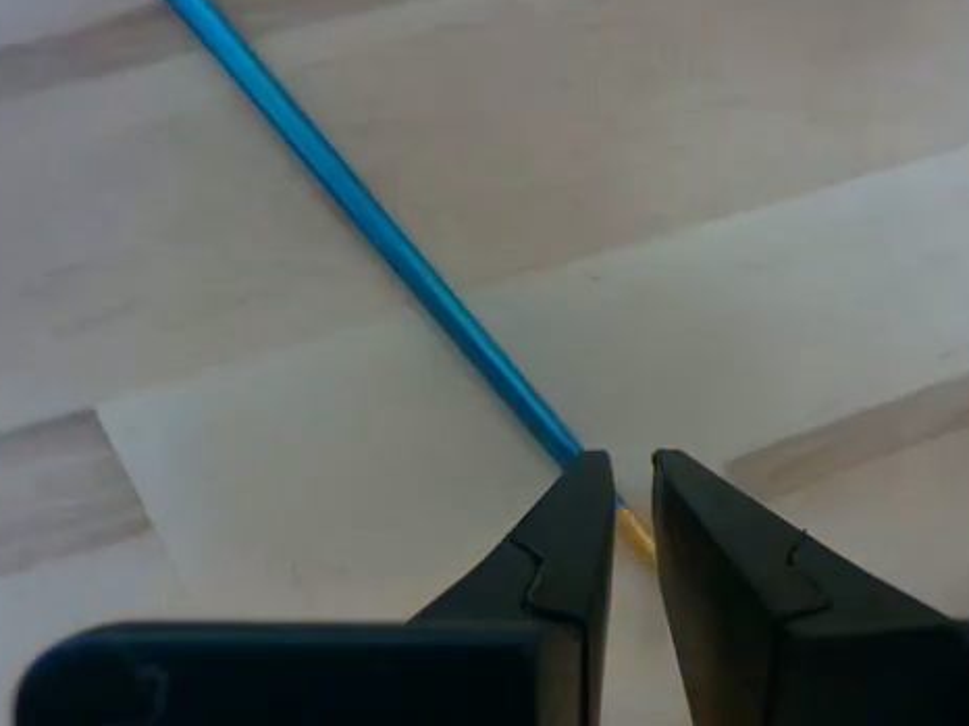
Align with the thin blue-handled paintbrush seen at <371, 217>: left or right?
Relative to my fingers, the thin blue-handled paintbrush seen at <371, 217> is on my left.

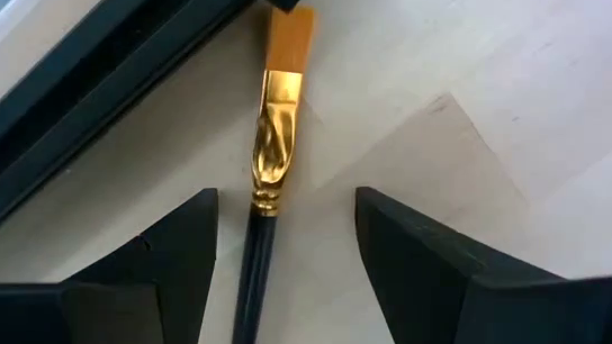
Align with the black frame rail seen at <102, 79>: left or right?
Relative to my fingers, the black frame rail seen at <102, 79> is on my left.

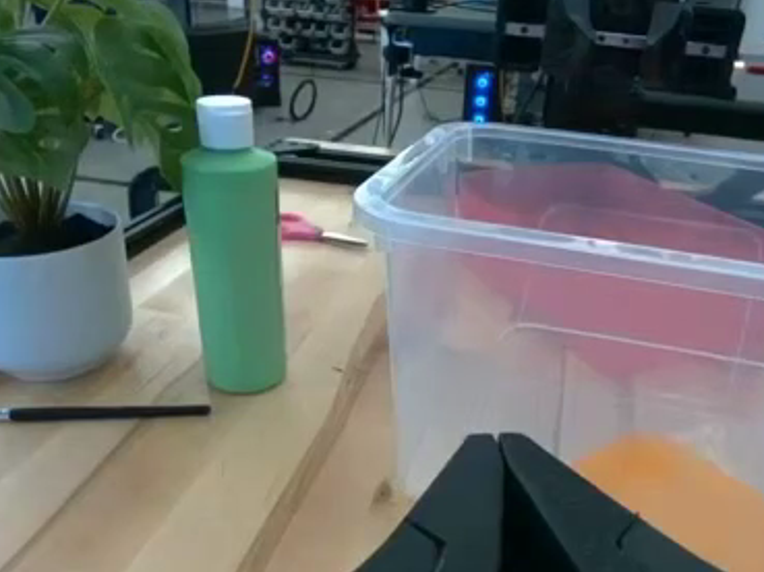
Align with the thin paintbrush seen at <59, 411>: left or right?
Relative to my fingers, the thin paintbrush seen at <59, 411> is on my left.

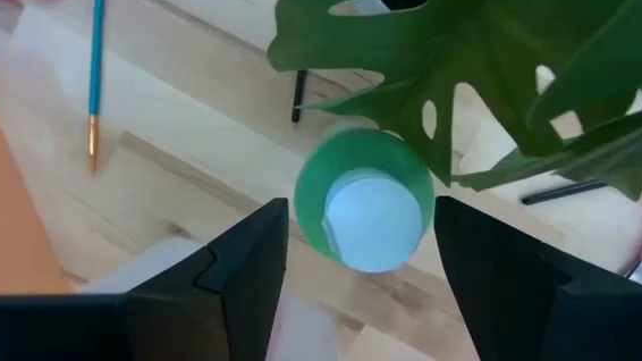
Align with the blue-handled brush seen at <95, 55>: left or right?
Relative to my fingers, the blue-handled brush seen at <95, 55> is on my left.

